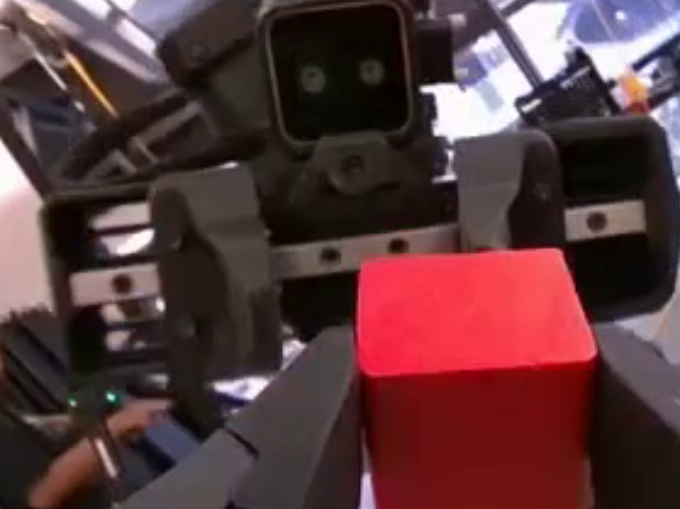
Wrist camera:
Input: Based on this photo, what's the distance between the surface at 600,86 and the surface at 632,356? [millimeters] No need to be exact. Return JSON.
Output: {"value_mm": 4440}
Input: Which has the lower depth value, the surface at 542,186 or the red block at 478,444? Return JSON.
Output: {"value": "red block at 478,444"}
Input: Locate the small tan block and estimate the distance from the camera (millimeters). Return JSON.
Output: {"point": null, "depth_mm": null}
